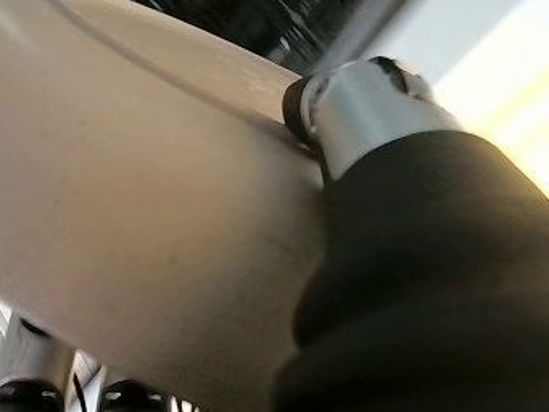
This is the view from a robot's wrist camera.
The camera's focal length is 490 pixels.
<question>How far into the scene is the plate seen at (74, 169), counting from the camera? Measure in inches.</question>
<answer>3.2</answer>
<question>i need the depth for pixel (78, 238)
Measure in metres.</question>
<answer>0.083</answer>
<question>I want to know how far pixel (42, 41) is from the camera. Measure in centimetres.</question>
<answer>9.0</answer>
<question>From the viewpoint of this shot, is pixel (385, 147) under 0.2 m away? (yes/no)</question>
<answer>yes</answer>
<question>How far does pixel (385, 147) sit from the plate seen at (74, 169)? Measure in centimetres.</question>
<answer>5.1</answer>
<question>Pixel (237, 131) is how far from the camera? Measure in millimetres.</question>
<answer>95</answer>
